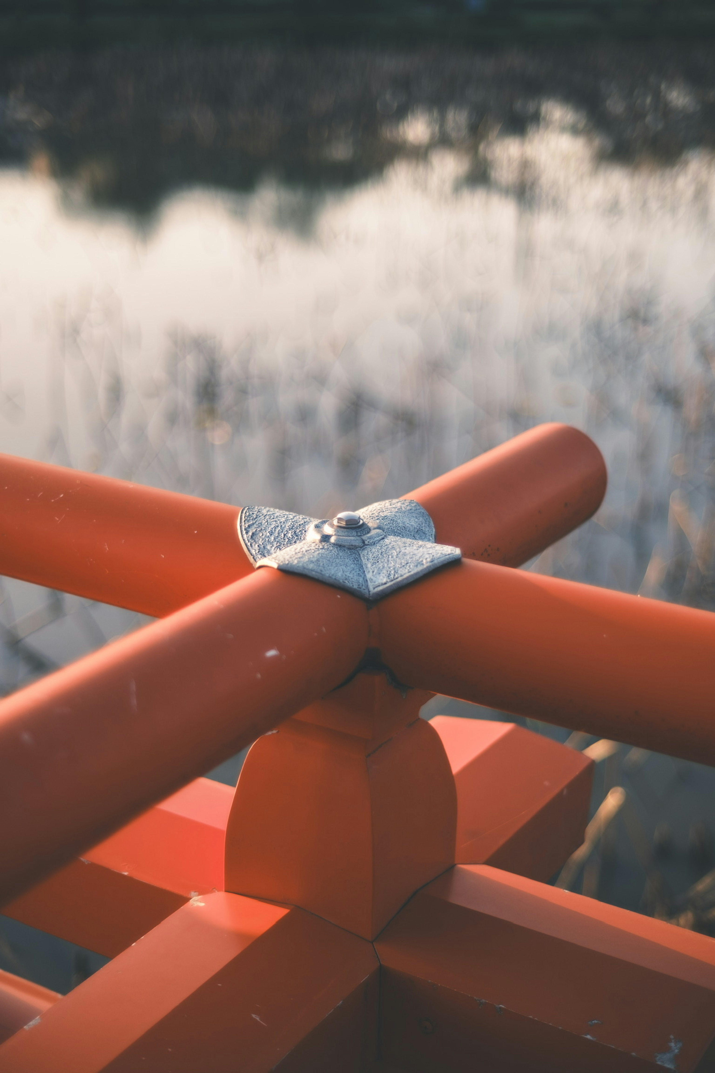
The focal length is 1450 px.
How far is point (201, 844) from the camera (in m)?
1.23
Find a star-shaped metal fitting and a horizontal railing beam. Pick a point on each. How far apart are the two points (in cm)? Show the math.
Star-shaped metal fitting: at (347, 546), depth ≈ 100.0 cm
Horizontal railing beam: at (517, 495), depth ≈ 116.7 cm
Gap across the image ≈ 14.1 cm
Depth gap = 116.7 - 100.0 = 16.7 cm
Straight-line distance = √(gap across the image² + depth gap²) = √(14.1² + 16.7²) = 21.9 cm
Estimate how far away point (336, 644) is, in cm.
94.0
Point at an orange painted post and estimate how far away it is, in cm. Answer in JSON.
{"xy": [343, 809], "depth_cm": 105.6}
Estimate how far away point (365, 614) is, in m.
0.96
